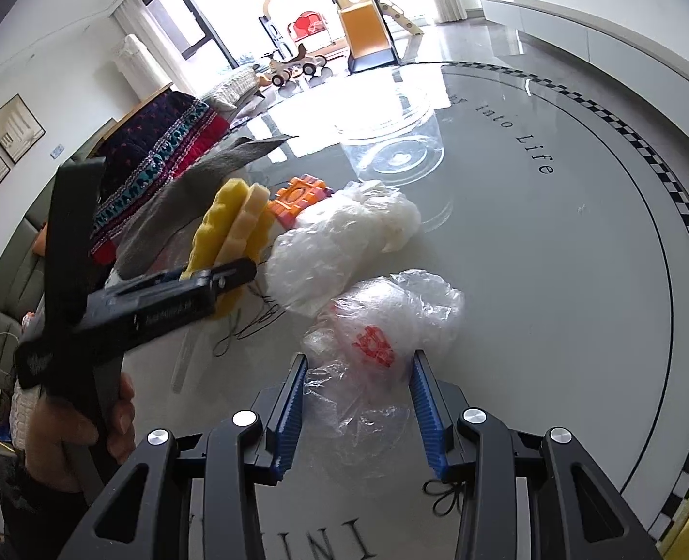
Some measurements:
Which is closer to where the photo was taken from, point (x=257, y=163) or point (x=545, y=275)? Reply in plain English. Point (x=545, y=275) sits closer.
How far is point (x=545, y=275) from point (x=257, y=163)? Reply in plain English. approx 360 mm
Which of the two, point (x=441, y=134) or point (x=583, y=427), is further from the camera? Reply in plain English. Probably point (x=441, y=134).
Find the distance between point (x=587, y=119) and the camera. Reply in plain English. It's 187 mm away.
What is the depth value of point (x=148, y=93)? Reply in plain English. About 2408 mm from the camera.
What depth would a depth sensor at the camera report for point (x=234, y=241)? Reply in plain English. About 196 mm from the camera.
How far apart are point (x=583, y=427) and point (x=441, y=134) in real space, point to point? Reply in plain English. I get 257 mm.
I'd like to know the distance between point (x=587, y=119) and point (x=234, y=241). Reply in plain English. That's roughly 338 mm.
